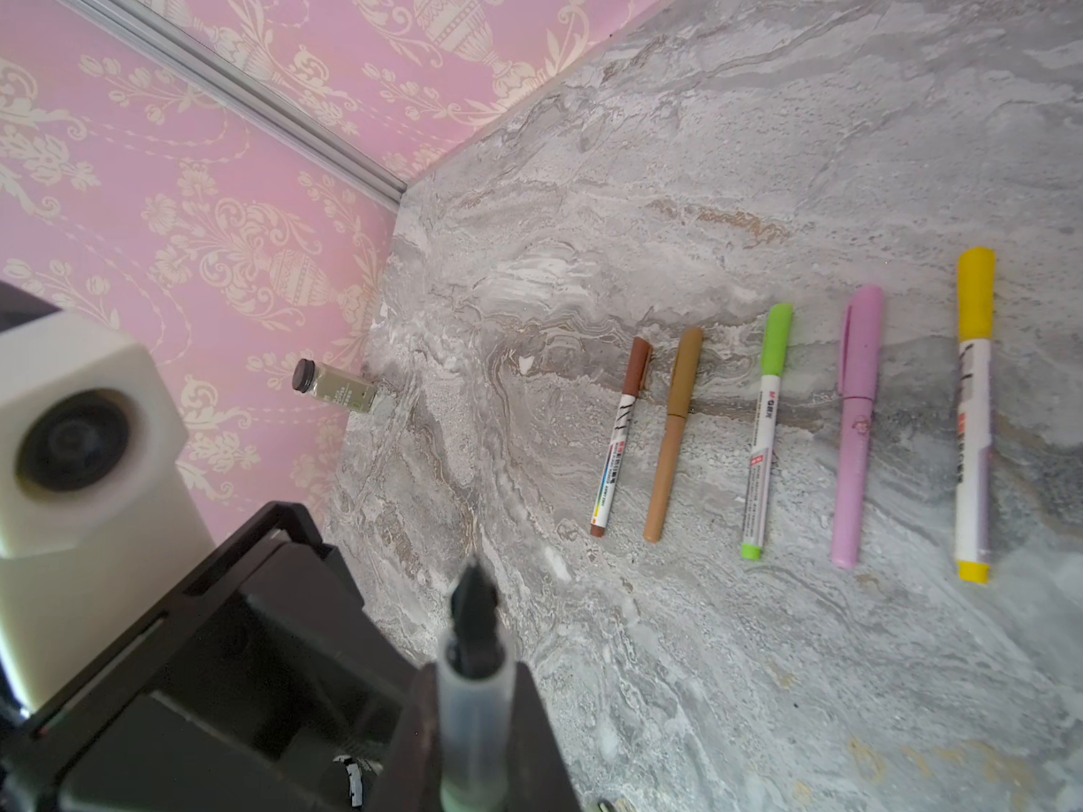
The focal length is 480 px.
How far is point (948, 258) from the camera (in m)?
0.240
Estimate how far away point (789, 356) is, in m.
0.285
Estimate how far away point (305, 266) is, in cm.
78.0
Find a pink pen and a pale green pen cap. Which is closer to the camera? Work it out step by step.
Pink pen: pixel (858, 366), depth ≈ 24.8 cm
Pale green pen cap: pixel (782, 313), depth ≈ 28.6 cm
Comparison: 24.8 < 28.6
Answer: pink pen
